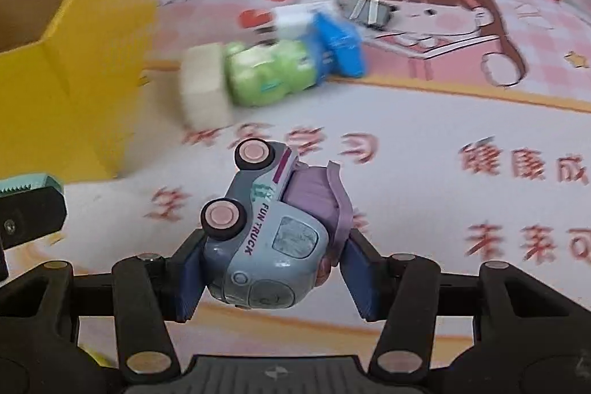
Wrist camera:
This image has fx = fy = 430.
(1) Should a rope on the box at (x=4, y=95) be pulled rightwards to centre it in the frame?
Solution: Yes.
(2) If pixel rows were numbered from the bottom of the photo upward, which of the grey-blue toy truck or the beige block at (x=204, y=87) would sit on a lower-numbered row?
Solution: The grey-blue toy truck.
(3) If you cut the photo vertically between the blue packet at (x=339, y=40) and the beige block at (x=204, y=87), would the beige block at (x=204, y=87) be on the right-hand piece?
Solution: No.
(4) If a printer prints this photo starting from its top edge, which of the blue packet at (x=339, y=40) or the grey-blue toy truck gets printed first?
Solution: The blue packet.
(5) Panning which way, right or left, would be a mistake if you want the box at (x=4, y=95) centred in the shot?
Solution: Right.
